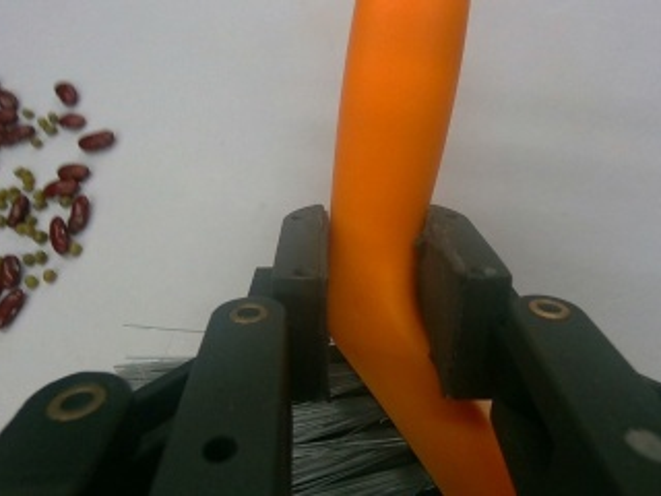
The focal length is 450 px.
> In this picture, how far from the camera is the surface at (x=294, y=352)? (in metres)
About 0.078 metres
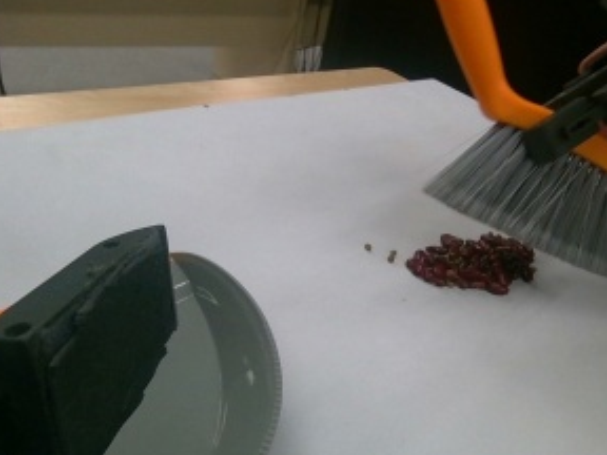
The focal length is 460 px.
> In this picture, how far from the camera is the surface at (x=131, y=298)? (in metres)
About 0.080 metres
